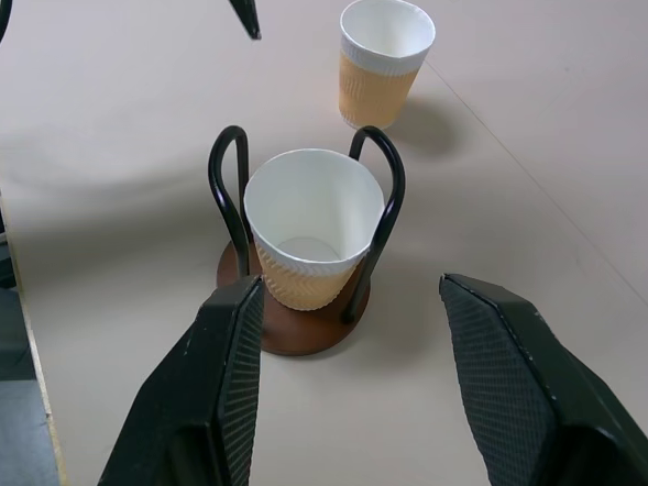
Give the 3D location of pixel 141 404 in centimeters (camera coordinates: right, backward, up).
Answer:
(-2.7, -6.2, -2.4)

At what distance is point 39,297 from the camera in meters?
0.281

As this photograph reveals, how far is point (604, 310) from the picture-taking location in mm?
326

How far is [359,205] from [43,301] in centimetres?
21.8

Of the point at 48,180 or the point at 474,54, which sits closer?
the point at 48,180

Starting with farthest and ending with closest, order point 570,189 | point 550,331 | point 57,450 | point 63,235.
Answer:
1. point 570,189
2. point 63,235
3. point 57,450
4. point 550,331

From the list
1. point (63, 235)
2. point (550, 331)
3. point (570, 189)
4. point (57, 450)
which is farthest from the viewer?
point (570, 189)

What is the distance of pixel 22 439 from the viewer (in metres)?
0.916

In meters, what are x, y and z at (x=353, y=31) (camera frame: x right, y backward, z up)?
(0.023, -0.340, 0.166)

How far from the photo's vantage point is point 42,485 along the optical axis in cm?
88.0

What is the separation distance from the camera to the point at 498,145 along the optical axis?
1.291 feet

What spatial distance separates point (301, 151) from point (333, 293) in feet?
0.285

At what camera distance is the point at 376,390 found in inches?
10.87

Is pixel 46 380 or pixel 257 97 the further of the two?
pixel 257 97

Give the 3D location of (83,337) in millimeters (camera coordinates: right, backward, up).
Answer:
(-156, -273, -61)

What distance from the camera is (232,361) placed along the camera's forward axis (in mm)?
68

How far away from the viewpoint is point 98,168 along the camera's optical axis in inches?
13.17

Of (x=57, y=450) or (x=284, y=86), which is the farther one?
(x=284, y=86)

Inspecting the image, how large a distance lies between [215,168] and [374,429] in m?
0.183

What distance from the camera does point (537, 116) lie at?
0.418 meters

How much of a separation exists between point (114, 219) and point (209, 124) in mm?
114

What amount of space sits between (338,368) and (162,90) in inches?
11.18

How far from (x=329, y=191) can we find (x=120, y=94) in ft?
0.774
